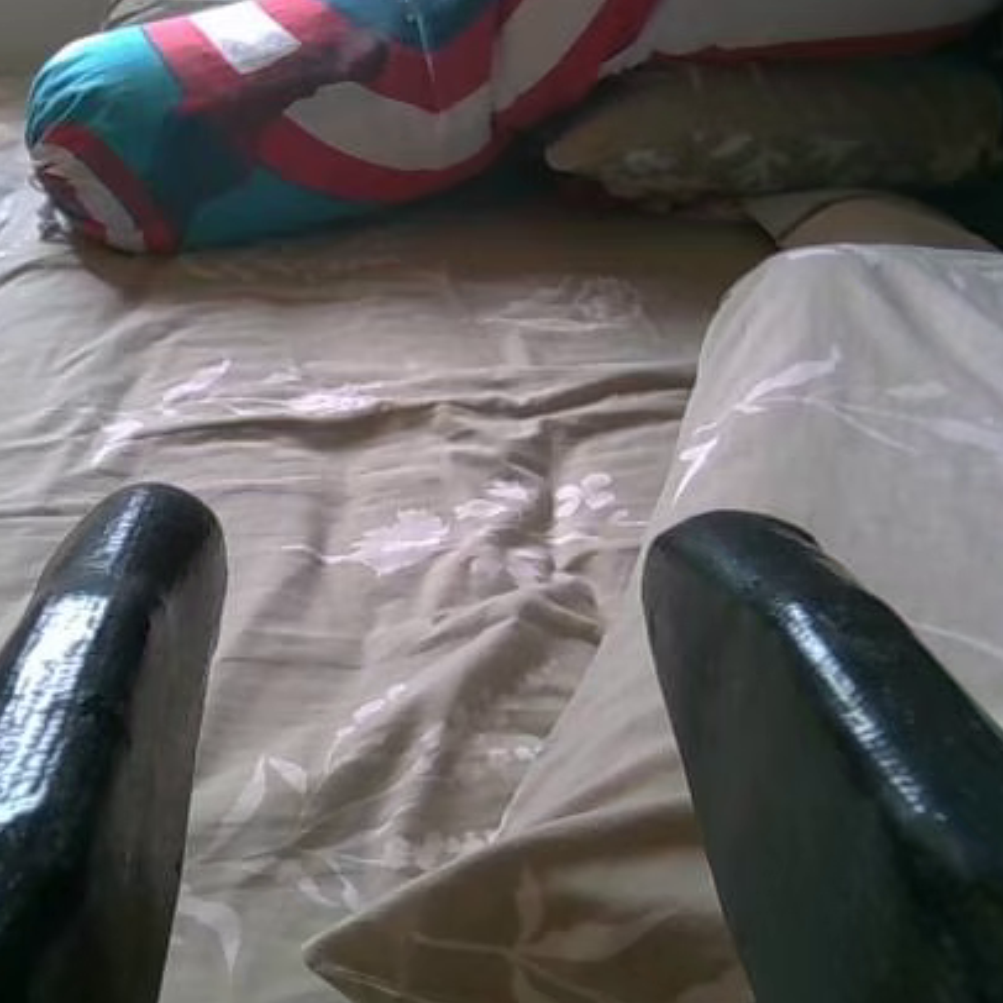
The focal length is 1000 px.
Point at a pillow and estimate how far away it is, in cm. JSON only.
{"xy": [683, 132], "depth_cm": 84.2}
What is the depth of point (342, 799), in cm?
45.0
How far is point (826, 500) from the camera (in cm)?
46.6
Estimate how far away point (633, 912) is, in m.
0.31
